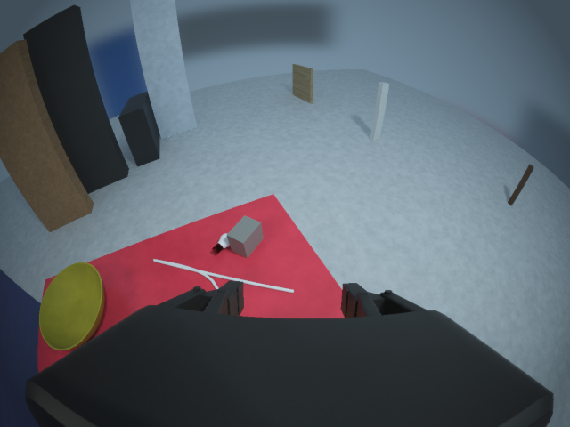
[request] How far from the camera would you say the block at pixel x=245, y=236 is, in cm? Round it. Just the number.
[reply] 36
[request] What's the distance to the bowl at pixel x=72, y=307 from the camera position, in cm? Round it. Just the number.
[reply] 28
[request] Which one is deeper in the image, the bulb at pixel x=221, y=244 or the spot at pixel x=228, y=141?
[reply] spot at pixel x=228, y=141
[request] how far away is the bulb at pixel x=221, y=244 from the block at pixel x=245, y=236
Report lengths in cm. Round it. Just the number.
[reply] 5
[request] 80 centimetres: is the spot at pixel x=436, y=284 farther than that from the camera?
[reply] Yes.
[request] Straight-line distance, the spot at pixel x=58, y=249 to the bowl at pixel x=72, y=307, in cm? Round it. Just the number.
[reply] 162
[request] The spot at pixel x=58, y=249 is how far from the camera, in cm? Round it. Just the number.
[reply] 120
